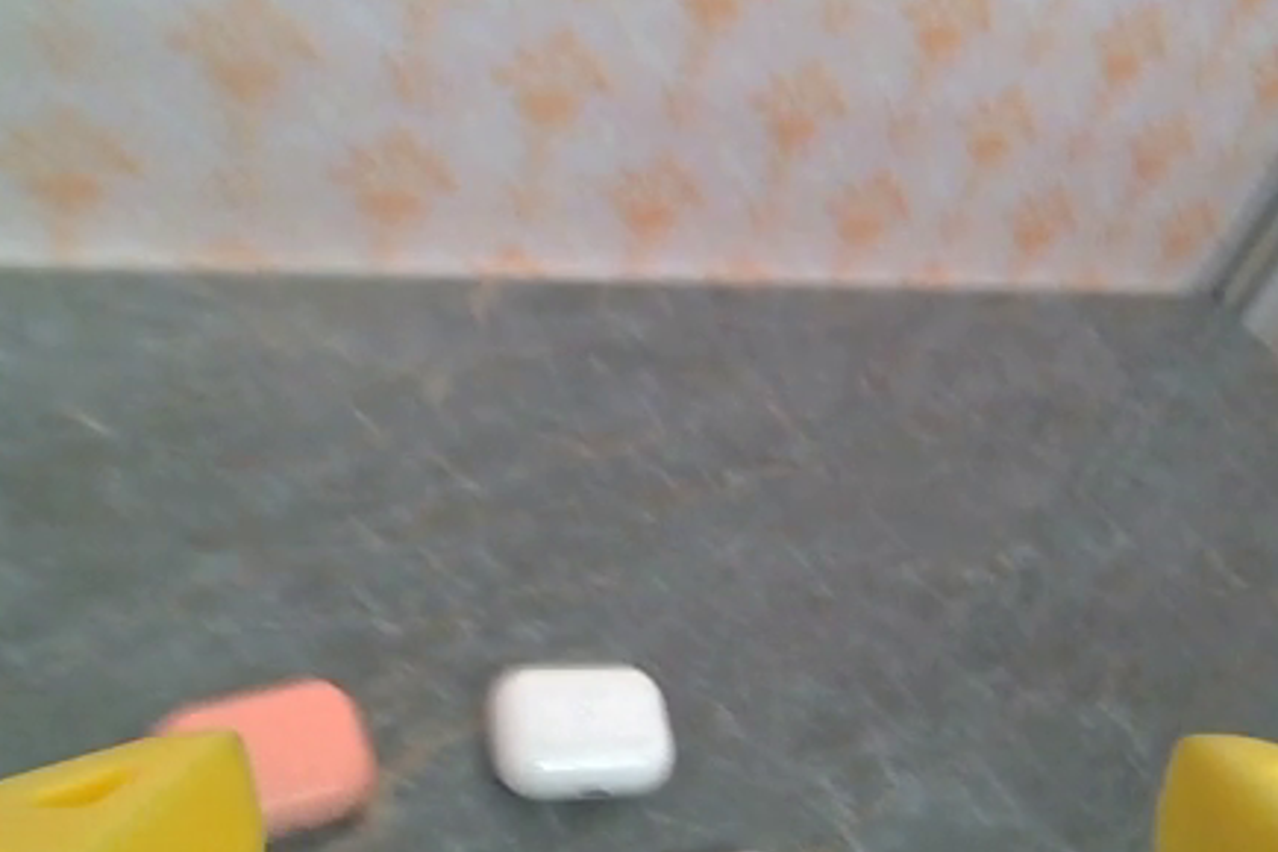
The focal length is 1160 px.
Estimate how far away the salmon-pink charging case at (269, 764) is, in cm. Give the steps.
Physical span ~ 4.2 cm
Edge pixels: (251, 693), (286, 832)
Span in pixels = sqrt((286 - 251)**2 + (832 - 693)**2) = 143 px
Distance from the camera = focal length * physical span / span in pixels = 1160 * 4.2 / 143 = 34.1 cm
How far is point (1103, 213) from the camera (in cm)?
78.5
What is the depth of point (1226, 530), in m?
0.61
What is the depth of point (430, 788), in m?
0.36
